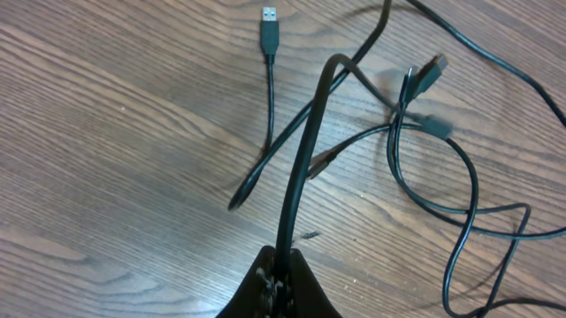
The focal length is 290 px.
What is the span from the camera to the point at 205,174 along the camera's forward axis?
0.263m

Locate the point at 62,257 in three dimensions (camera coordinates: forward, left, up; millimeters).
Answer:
(260, 203, -90)

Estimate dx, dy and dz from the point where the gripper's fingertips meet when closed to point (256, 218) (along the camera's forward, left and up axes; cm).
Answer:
(17.7, 2.5, -2.2)

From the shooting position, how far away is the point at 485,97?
27.7 centimetres

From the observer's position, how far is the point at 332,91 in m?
0.261

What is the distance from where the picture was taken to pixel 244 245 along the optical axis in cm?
27.4

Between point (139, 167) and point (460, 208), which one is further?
point (460, 208)

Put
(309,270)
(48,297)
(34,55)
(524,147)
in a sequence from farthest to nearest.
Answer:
(524,147)
(48,297)
(34,55)
(309,270)

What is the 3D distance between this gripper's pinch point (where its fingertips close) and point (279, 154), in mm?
175

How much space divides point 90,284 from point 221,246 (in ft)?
0.415

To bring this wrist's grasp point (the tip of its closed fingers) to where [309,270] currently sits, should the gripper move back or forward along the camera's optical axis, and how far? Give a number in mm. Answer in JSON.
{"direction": "back", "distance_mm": 20}

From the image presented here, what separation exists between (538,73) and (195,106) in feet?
1.082

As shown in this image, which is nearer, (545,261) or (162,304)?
(162,304)

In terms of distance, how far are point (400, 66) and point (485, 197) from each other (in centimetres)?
16.0

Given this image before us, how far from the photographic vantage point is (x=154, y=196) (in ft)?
0.857

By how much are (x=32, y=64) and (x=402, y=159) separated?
33.8cm

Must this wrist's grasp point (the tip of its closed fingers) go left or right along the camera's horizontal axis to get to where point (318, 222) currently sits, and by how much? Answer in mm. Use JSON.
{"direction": "right", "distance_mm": 35}

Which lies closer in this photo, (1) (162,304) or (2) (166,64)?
(2) (166,64)

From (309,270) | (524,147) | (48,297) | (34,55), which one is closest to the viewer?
(309,270)

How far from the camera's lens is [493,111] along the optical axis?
11.00 inches

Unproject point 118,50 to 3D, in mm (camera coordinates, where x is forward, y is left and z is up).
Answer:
(244, 142, 94)

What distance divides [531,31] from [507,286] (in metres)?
0.261

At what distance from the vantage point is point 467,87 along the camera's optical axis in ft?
0.899

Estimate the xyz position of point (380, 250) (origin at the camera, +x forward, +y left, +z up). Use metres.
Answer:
(0.287, -0.097, -0.091)

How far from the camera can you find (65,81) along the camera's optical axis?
0.243 m

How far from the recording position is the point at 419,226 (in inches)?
11.32

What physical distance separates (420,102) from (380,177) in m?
0.081
